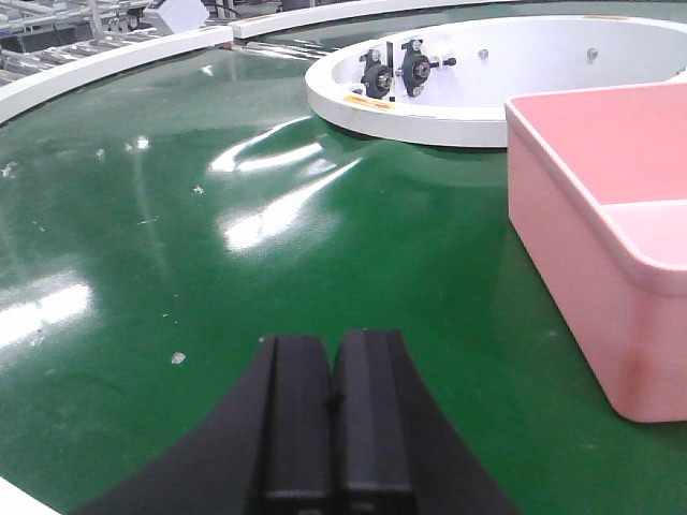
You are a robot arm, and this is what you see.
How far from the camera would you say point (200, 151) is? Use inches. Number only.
26.2
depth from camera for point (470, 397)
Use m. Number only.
0.292
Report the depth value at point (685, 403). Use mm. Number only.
251
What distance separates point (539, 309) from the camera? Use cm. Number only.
34.8
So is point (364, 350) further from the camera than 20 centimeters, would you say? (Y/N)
N
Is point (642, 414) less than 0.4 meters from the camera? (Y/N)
Y
